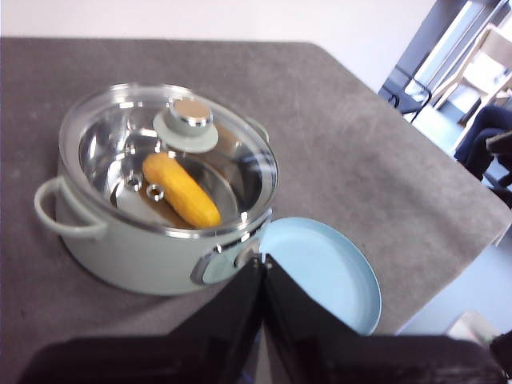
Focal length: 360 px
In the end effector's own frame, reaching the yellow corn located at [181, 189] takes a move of 10.0 cm left, 8.2 cm down and 30.8 cm forward.
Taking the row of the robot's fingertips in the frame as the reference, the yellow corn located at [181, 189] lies above it.
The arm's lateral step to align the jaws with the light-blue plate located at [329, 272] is 9.9 cm right.
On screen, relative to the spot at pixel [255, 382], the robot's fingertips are higher.
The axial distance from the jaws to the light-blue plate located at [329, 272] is 34.4 cm.
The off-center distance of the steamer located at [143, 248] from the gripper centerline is 11.2 cm left.
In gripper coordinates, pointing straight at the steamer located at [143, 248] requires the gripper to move down.
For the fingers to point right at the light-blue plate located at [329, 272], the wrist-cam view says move down.
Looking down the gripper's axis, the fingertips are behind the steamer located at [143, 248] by 18.9 cm.
